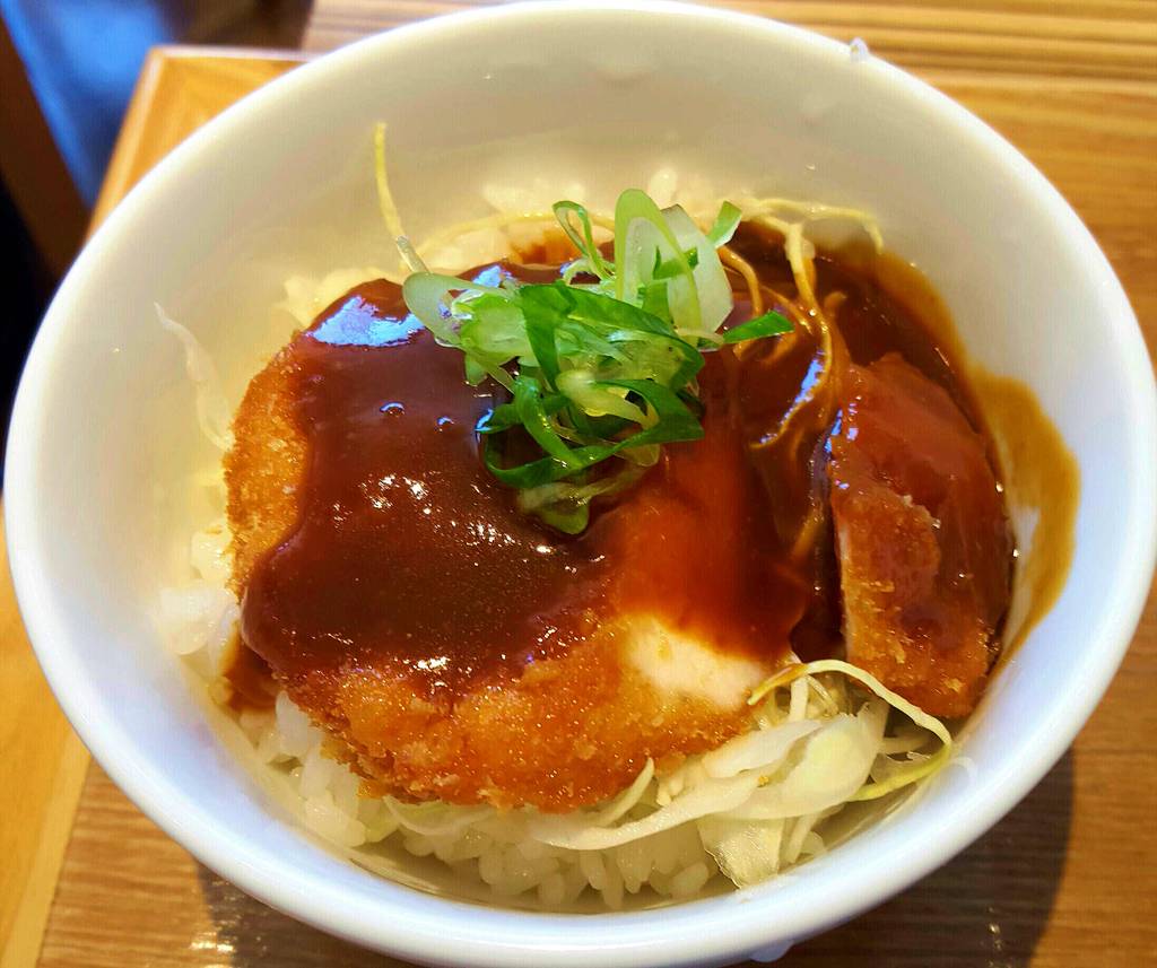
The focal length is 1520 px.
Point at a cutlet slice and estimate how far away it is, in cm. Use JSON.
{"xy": [919, 538], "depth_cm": 16.1}
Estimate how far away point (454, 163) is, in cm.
19.6
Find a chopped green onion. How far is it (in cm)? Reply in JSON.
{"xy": [593, 351], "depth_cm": 15.5}
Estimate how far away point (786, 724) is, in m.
0.161
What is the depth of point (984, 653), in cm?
16.1
